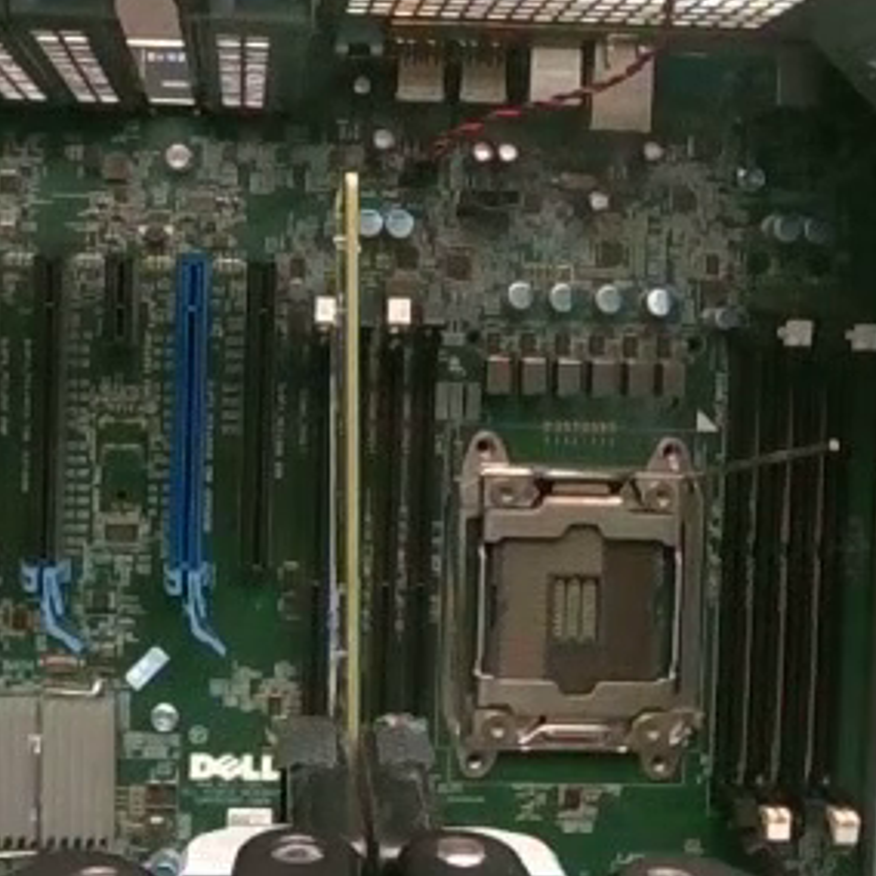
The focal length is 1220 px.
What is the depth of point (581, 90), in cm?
30.5
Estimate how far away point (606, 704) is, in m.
0.357
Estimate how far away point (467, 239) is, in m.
0.359
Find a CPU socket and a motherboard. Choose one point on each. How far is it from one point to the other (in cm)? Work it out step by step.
CPU socket: at (572, 615), depth ≈ 35.9 cm
Motherboard: at (291, 402), depth ≈ 35.8 cm
Difference across the image ≈ 10.4 cm
Depth difference = 35.9 - 35.8 = 0.1 cm
Total distance = sqrt(difference across the image^2 + depth difference^2) = sqrt(10.4^2 + 0.1^2) = 10.4 cm
